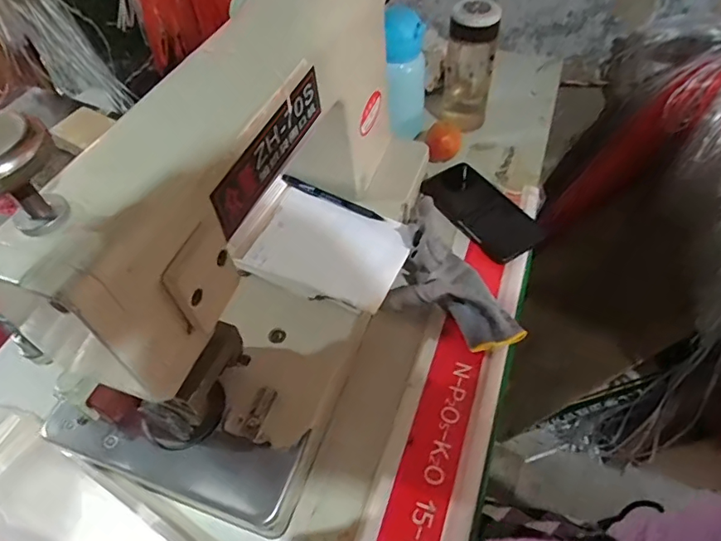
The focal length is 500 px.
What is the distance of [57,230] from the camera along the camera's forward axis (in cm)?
27.4

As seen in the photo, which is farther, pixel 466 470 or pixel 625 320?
pixel 625 320

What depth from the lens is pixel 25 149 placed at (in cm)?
24.0

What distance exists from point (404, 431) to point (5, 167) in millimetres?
388

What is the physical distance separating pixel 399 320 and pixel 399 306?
0.057 ft

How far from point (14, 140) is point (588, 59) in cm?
104.0

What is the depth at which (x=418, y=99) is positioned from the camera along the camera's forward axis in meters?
0.725

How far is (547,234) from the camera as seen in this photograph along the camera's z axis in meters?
1.139

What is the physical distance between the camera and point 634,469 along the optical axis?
1080 mm

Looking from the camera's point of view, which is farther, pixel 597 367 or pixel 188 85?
pixel 597 367

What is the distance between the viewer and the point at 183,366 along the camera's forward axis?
0.345 meters

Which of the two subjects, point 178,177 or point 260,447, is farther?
point 260,447

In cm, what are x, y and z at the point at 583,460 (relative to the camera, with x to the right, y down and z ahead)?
(49.1, 41.8, 111.0)

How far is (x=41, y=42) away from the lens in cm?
132.5

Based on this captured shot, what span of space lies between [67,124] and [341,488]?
1.141m

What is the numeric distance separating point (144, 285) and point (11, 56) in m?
1.472

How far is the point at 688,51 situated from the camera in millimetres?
858

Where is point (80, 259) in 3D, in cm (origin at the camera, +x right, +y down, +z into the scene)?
(-14.3, -0.6, 25.8)

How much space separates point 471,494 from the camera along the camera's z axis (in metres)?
0.455

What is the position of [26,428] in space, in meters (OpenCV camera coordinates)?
(-0.319, 0.151, 0.481)

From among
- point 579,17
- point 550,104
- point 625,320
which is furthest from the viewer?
point 625,320

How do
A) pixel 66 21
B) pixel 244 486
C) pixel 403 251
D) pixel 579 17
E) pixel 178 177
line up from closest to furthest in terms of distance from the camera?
1. pixel 178 177
2. pixel 244 486
3. pixel 403 251
4. pixel 579 17
5. pixel 66 21

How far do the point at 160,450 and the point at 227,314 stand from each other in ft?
0.629
